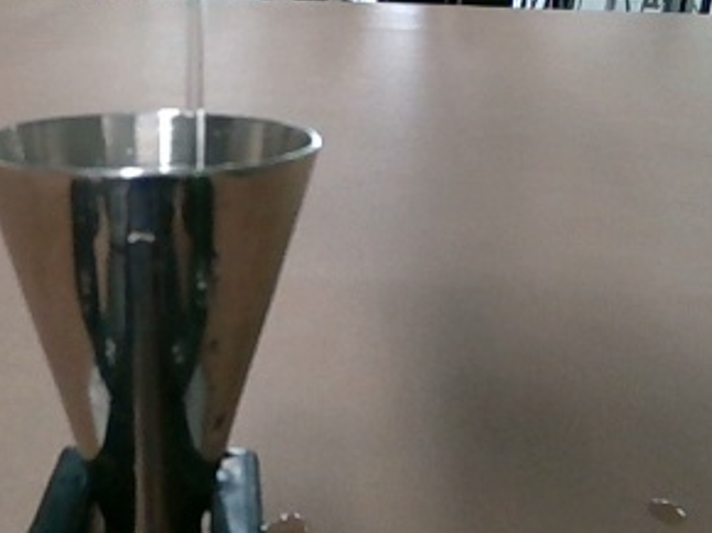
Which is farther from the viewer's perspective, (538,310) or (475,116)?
(475,116)

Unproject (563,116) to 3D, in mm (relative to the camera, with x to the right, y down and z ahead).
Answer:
(150, -111, 719)

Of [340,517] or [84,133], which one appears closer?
[84,133]

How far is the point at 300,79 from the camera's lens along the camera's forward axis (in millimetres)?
781

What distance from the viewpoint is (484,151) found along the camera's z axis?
63.4 centimetres

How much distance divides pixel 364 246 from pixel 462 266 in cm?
4.9

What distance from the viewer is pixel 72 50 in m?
0.835

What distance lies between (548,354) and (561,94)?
0.430m

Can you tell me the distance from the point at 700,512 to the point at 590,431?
0.150ft

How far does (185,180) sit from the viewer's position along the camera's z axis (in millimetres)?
108

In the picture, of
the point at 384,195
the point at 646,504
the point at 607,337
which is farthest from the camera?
the point at 384,195

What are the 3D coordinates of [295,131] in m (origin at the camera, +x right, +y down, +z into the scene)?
(-0.009, -0.019, 0.135)

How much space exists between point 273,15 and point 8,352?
0.741 meters

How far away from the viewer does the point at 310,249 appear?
0.472 meters

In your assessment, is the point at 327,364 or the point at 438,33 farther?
the point at 438,33

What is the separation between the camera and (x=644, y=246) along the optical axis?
0.504 m

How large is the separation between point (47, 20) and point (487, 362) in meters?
0.735

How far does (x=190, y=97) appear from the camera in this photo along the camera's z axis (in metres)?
0.672

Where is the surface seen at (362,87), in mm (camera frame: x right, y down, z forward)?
(4, -145, 765)

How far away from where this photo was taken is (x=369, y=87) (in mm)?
766

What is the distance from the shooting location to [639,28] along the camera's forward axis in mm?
1053

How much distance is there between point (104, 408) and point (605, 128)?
622 millimetres

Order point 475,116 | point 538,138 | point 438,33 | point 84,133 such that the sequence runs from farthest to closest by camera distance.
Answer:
point 438,33 > point 475,116 > point 538,138 > point 84,133
